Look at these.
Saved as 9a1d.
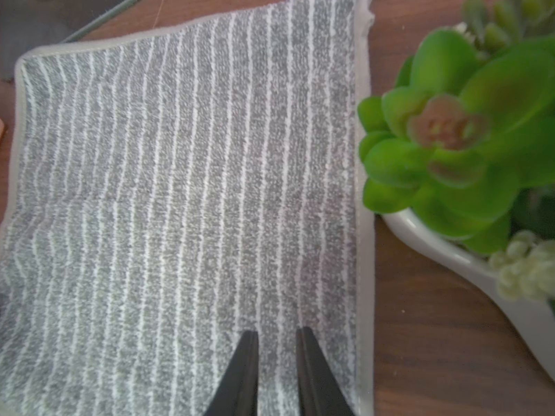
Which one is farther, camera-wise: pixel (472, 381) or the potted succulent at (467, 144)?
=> pixel (472, 381)
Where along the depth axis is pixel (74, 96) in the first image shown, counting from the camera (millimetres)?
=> about 174 millimetres
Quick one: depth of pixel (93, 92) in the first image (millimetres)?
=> about 170 millimetres
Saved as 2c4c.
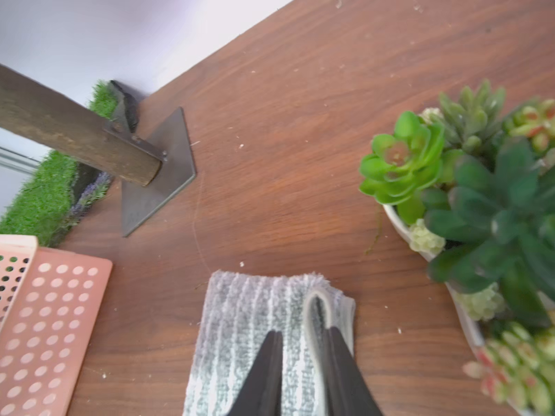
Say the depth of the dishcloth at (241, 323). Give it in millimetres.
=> about 170 millimetres
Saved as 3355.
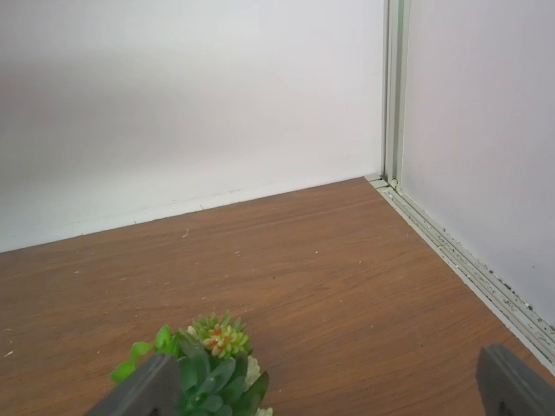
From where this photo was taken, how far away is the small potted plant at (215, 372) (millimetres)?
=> about 191 millimetres
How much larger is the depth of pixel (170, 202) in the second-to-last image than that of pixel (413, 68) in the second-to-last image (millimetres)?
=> about 127 millimetres
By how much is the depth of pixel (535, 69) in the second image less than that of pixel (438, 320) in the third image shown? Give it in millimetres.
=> 133 millimetres
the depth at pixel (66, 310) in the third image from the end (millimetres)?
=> about 148 millimetres
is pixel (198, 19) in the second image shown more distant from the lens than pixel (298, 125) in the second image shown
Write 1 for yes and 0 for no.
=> 1
